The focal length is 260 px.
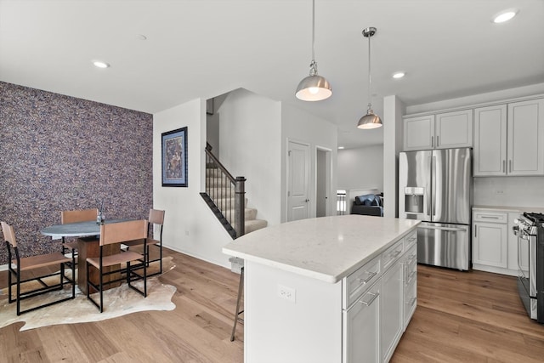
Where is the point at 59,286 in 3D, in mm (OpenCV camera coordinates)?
(-2536, 1260, 3084)

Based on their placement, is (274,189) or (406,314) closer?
(406,314)

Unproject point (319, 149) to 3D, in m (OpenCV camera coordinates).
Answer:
(1.06, -0.73, 5.80)

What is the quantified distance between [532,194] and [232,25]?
4.90m

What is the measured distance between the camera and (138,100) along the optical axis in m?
4.62

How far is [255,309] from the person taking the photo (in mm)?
1539

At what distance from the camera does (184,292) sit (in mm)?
3088

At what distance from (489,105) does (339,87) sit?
2.27 m

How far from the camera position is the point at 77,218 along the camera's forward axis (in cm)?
370

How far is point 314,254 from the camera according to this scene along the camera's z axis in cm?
142

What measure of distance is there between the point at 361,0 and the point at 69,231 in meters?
3.55

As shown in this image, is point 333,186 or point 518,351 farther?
point 333,186

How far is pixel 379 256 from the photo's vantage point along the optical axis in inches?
63.9

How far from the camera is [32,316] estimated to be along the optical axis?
97.9 inches

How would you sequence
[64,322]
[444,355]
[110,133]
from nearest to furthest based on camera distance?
[444,355]
[64,322]
[110,133]

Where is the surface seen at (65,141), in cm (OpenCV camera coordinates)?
(-347, -67, 434)

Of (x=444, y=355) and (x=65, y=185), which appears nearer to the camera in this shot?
(x=444, y=355)

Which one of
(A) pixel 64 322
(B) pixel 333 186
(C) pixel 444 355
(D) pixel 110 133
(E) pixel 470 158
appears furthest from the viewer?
(B) pixel 333 186

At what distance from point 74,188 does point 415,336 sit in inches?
208

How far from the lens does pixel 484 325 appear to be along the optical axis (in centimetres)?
242

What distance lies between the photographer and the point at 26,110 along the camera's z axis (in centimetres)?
396

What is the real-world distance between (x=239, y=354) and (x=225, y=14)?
9.16 feet

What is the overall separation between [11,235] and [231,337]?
2300 mm
